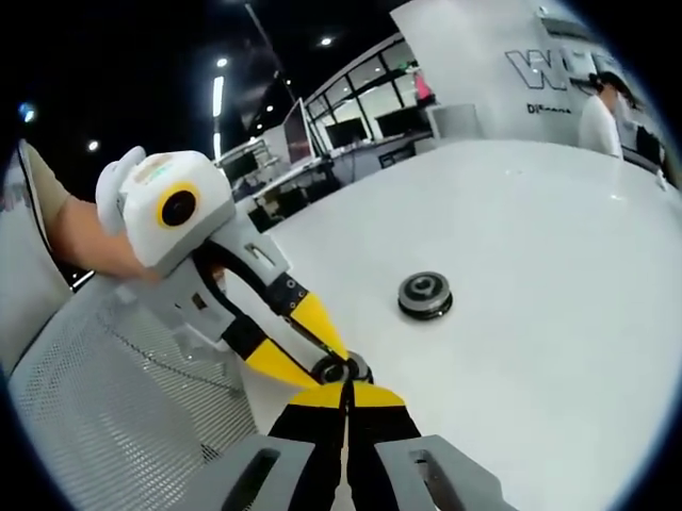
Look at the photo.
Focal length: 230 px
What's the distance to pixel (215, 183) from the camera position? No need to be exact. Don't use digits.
one hundred thirteen millimetres
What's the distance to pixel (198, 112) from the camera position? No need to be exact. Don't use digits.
two thousand two hundred twenty-five millimetres
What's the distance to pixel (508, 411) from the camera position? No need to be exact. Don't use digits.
eighty-two millimetres
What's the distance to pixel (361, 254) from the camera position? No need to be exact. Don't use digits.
two hundred eighty-eight millimetres
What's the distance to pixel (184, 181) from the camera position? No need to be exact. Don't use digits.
ninety-three millimetres
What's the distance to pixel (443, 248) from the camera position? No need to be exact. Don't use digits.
two hundred thirty-four millimetres
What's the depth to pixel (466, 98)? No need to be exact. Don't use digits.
one thousand five hundred forty-three millimetres
